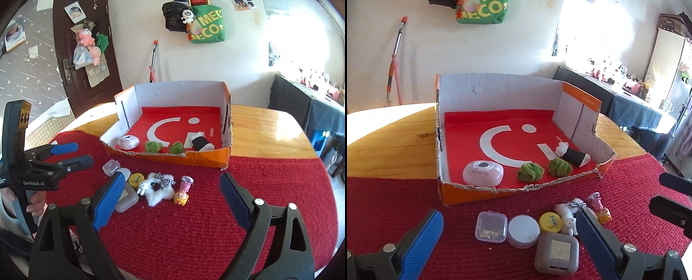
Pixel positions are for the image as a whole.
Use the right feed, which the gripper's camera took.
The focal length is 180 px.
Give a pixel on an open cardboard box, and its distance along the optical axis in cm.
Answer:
[566, 97], 37.9 cm

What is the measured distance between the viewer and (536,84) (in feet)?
1.20

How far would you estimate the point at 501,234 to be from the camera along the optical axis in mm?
160

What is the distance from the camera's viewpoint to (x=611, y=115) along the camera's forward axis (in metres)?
0.92

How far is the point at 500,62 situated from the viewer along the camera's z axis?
1.21m

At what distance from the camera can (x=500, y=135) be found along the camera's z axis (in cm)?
33.4

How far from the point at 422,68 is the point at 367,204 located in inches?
46.21

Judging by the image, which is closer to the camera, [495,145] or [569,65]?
[495,145]

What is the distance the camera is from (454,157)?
257 millimetres

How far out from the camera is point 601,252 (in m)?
0.07

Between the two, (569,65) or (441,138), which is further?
(569,65)

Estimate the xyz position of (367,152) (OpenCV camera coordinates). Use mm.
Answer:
(-271, 12, 230)

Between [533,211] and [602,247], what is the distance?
14.5cm

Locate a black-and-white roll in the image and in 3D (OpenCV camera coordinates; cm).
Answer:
(575, 156), at (9.2, 2.6, 28.0)

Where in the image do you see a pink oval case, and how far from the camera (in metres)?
[482, 175], 0.198 metres

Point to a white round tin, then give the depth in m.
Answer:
(523,230), 0.170 m

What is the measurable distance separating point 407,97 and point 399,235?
1276mm

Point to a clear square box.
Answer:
(490, 227)

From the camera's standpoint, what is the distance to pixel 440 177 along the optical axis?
0.529 ft

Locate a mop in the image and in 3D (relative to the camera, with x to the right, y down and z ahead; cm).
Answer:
(393, 63), at (-76.2, -50.9, 82.0)

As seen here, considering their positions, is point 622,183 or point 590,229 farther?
point 622,183

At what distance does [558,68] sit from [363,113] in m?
1.35

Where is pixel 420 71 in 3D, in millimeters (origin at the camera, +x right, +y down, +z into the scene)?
(-681, -510, 1046)
